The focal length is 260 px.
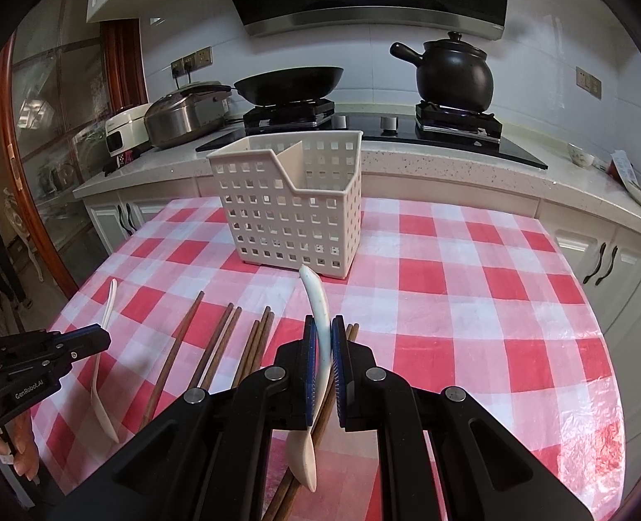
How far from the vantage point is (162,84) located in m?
0.890

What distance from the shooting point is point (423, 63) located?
1.458 ft

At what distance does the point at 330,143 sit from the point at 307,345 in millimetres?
235

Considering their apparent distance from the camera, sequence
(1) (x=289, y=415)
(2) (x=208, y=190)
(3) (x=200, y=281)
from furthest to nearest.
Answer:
(2) (x=208, y=190)
(3) (x=200, y=281)
(1) (x=289, y=415)

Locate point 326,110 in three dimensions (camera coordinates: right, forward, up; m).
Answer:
(0.016, 0.635, 0.424)

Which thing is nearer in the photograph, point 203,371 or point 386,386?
point 386,386

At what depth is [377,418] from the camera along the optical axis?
0.066 m

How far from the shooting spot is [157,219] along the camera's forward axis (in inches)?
18.85

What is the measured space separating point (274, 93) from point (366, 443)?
0.692 metres

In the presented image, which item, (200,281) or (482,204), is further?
(482,204)

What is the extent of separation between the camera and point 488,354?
0.187 m

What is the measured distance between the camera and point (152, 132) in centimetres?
67.4

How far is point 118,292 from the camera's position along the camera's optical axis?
297mm

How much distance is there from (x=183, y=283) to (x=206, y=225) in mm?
152

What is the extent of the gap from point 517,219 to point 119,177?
3.247 feet

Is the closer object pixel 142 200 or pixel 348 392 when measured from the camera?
pixel 348 392

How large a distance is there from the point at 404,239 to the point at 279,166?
0.202 metres

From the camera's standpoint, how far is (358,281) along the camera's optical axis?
283 millimetres

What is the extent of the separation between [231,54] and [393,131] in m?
0.860

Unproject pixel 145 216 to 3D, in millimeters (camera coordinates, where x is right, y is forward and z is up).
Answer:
(-544, 656, 138)

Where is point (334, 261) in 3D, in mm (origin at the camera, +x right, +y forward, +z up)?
(15, 274, -2)

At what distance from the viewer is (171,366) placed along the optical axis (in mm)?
205

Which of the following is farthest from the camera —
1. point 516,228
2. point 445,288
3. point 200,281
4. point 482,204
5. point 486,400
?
point 482,204
